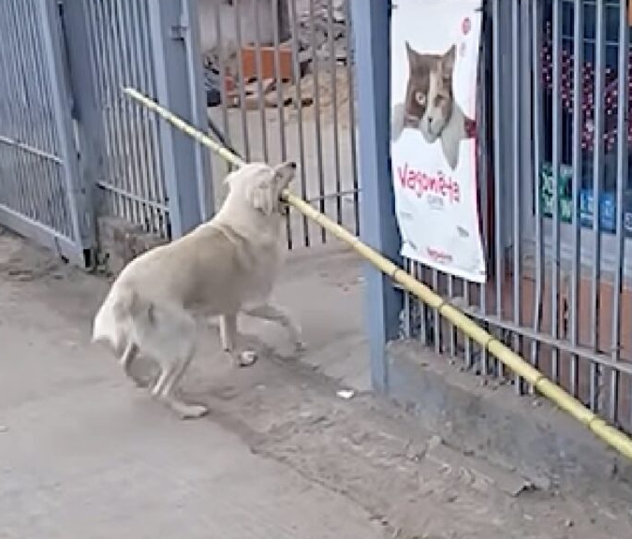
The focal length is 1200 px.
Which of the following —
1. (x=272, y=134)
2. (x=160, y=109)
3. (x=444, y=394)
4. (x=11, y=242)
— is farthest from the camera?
(x=272, y=134)

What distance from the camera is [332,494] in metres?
4.16

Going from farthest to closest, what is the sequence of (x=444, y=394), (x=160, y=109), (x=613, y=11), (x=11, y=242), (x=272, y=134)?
(x=272, y=134), (x=11, y=242), (x=160, y=109), (x=444, y=394), (x=613, y=11)

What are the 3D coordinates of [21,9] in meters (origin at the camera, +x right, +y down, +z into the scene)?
(-1.65, -1.45, 6.70)

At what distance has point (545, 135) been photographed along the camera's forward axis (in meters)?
3.90

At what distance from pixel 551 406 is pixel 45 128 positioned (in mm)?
3856

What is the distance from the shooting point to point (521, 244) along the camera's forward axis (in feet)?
13.4

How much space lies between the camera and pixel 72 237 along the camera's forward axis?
684cm

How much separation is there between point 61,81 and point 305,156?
2.82m

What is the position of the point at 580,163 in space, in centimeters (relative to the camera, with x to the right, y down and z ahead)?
(82, -33, 372)

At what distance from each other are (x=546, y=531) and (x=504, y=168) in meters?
1.20

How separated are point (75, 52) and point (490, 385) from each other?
3.34 metres

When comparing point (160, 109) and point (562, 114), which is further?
point (160, 109)

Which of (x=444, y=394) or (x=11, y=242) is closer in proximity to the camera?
(x=444, y=394)

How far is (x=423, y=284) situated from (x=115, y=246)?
261cm

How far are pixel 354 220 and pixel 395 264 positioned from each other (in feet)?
8.61

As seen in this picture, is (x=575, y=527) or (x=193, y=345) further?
(x=193, y=345)

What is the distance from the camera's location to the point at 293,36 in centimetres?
732

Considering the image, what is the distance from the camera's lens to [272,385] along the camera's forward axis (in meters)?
5.11

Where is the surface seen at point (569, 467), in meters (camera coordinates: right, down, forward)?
(0.83, 0.65, 3.92)

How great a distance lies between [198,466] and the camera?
14.6 ft

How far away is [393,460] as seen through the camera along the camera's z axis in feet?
14.3

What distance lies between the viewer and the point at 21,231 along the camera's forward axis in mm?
7499
